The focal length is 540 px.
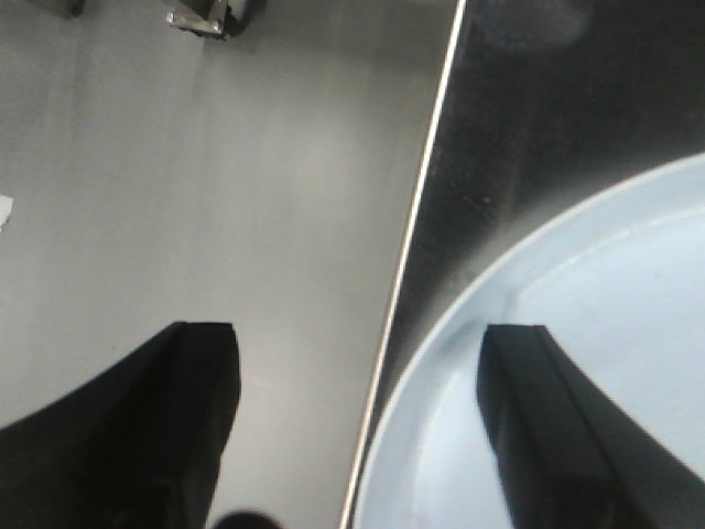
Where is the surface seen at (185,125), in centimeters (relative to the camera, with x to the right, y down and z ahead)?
(-28.7, -21.7, 102.4)

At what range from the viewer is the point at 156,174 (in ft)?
3.400

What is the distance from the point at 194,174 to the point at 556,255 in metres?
0.938

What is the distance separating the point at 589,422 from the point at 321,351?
0.910 metres

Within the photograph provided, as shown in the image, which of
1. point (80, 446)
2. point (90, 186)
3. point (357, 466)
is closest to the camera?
point (80, 446)

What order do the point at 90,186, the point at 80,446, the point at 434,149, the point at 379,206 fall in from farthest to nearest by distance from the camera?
the point at 90,186 > the point at 379,206 > the point at 434,149 > the point at 80,446

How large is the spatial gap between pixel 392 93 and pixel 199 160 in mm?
374

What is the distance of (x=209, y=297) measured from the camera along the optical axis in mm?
1020

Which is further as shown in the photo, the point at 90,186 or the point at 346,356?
the point at 90,186

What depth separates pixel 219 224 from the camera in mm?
1014

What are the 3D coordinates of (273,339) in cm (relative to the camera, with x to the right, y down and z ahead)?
(-12.0, 18.0, 99.8)

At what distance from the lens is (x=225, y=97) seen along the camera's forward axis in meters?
1.008

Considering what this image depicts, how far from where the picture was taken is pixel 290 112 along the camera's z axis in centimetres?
98.4

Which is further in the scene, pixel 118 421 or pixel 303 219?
pixel 303 219

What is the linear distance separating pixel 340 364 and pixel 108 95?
670mm

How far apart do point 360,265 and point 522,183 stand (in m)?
0.807

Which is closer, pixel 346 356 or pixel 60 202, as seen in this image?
pixel 346 356

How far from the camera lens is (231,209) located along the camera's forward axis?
3.311 ft

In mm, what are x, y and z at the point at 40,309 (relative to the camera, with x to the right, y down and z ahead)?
(-591, 134, 1091)

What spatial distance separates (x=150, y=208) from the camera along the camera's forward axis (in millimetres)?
1040

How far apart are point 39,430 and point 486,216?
0.406ft

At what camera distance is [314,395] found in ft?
3.224

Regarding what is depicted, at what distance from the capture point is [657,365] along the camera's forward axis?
0.511 feet
